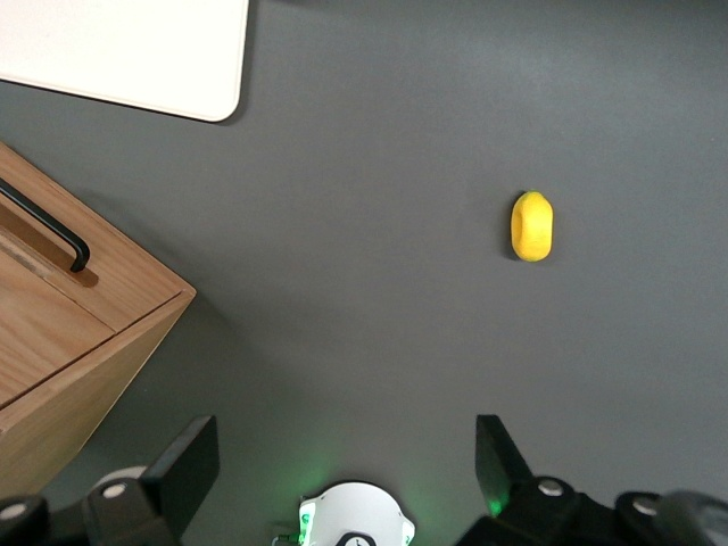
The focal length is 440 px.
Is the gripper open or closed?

The gripper is open, with its two black fingers wide apart.

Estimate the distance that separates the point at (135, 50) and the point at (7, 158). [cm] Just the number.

21.1

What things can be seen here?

Yellow object, wooden drawer unit, white panel, gripper, white device, grey surface

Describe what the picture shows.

A robot gripper is seen over a plain grey surface with a small yellow object, part of a wooden unit with a black handle, and the corner of a flat white panel.

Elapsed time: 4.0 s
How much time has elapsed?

4.0 s

